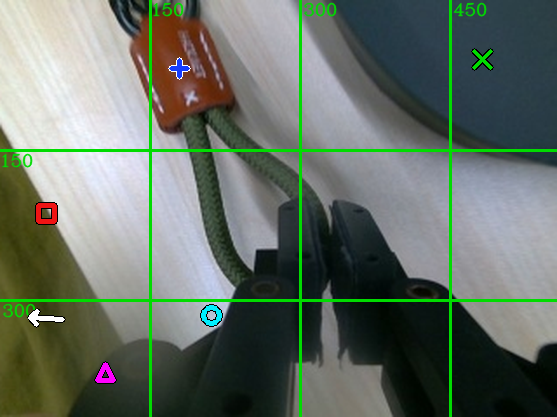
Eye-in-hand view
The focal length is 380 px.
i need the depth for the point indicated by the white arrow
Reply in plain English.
The depth is 0.203 m.

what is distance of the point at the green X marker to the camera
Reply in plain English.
The depth is 0.108 m.

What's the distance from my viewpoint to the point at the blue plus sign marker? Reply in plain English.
The depth is 0.119 m.

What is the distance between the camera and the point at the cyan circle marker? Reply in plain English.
Depth: 0.141 m.

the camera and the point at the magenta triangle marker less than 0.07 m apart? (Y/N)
Y

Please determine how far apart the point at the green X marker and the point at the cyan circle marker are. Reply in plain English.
It's about 0.123 m.

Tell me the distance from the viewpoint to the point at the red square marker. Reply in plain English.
That's 0.210 m.

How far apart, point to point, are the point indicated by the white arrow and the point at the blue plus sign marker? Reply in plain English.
I get 0.167 m.

